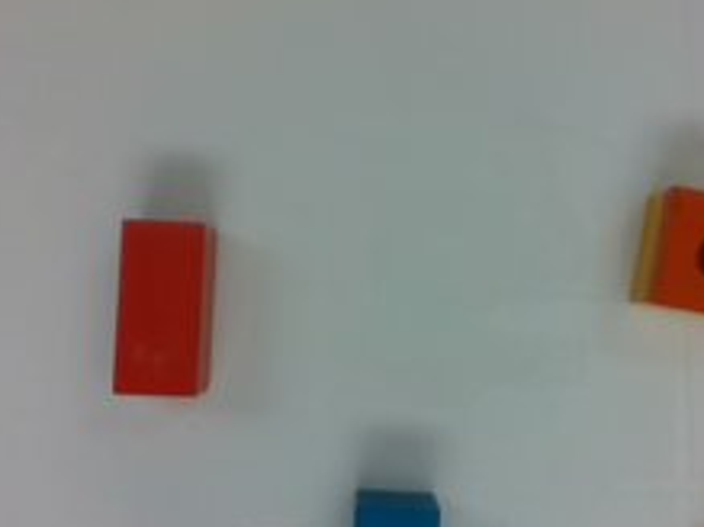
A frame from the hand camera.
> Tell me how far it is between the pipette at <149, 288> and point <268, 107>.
I'd need a view that shows the pipette, and this one doesn't.
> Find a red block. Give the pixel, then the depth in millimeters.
<165, 306>, 336 mm
